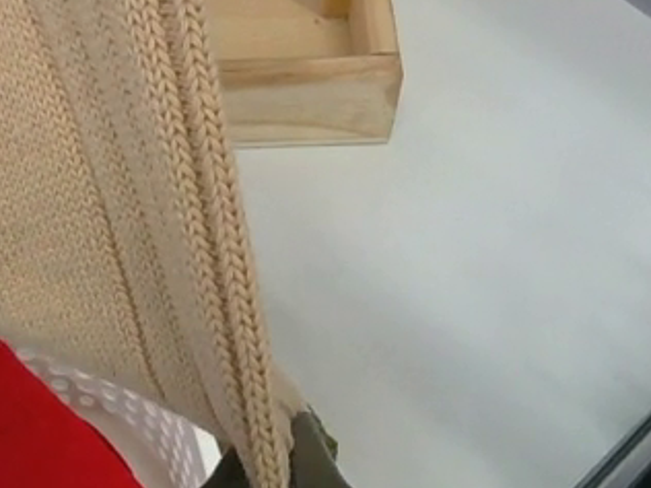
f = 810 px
Say the depth of the surface at <110, 244>. (in centimeters) Leave out the unit.
=> 13.3
Say the depth of the surface at <223, 340>. (in centimeters) Leave out the unit.
=> 10.3
Say the depth of the surface at <361, 402>. (in centimeters) Leave out the unit.
=> 38.0
Say the depth of the surface at <128, 5>. (in centimeters) Leave out the unit.
=> 9.0
Say the depth of the surface at <470, 79>. (in centimeters) Leave out the unit.
=> 50.3
Say the depth of the surface at <596, 384>. (in centimeters) Leave out the unit.
=> 39.6
How far does the surface at <505, 40> lie from the point of view of this shot? (in centimeters) Leave out the unit.
=> 52.3
